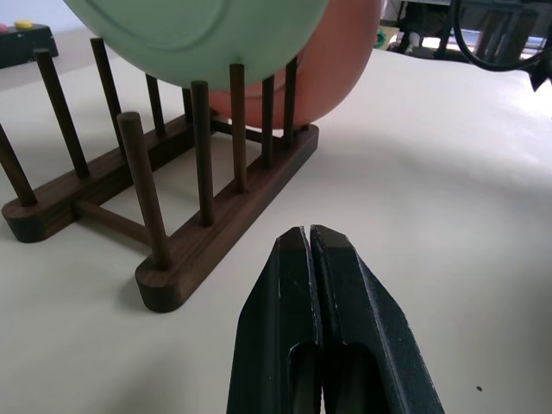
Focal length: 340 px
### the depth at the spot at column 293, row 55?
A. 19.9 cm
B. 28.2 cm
A.

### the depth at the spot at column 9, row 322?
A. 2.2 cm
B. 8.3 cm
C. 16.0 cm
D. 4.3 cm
C.

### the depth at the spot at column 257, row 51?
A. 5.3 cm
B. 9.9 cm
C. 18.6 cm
C.

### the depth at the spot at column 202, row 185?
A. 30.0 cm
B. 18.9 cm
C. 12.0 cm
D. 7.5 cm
B.

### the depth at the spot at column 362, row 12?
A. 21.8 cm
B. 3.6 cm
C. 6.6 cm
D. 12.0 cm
A.

